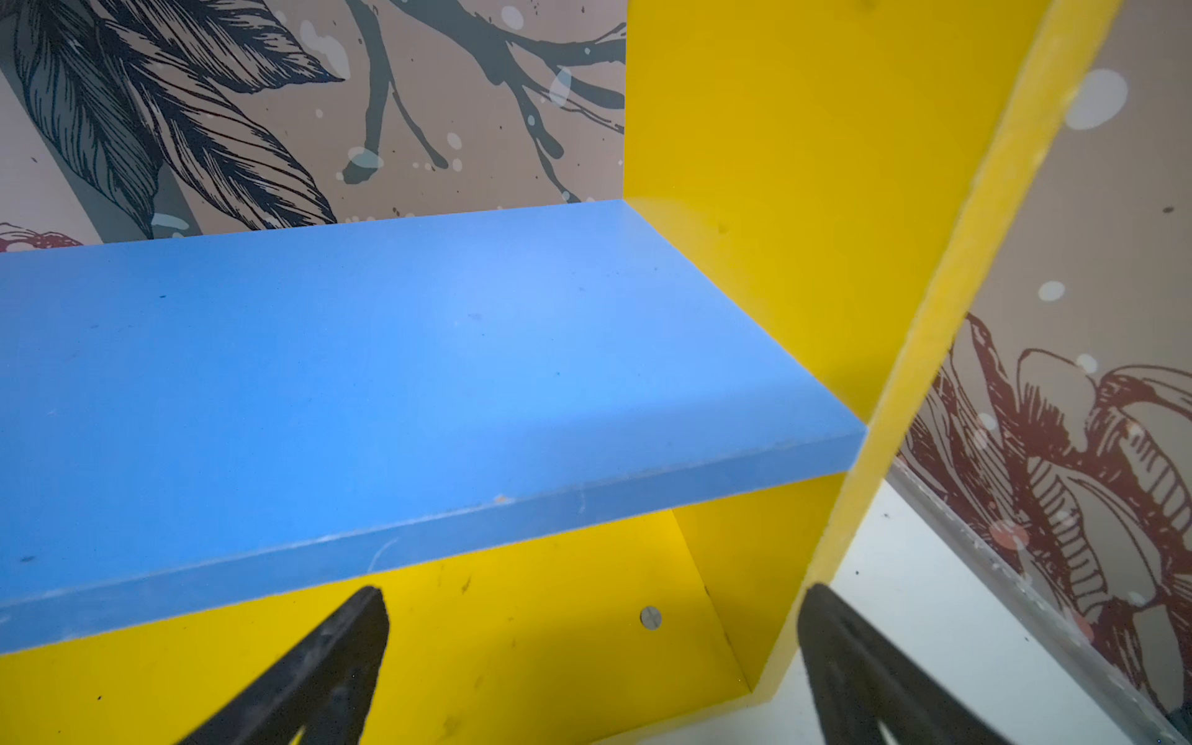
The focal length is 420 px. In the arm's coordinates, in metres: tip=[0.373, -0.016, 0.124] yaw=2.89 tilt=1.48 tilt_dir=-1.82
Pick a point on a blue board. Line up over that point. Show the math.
Blue board: pixel (287, 410)
Spot straight below the gripper: (589, 604)
Error right in the image ≈ -0.075 m
Error up in the image ≈ 0.030 m
Image right, in the arm's axes = (cos(yaw), sin(yaw)) = (cos(2.89), sin(2.89)) = (-0.969, 0.249)
Image up, in the arm's axes = (-sin(yaw), cos(yaw)) = (-0.249, -0.969)
Move = error right × image right + error up × image up = -0.075 × (-0.969, 0.249) + 0.030 × (-0.249, -0.969) = (0.065, -0.048) m
Target = tip + move = (0.373, -0.016) + (0.065, -0.048) = (0.438, -0.064) m
Length of the move = √(0.065² + (-0.048)²) = 0.081 m
Lined up already (within 0.02 m)? 0.081 ≥ 0.02, so no
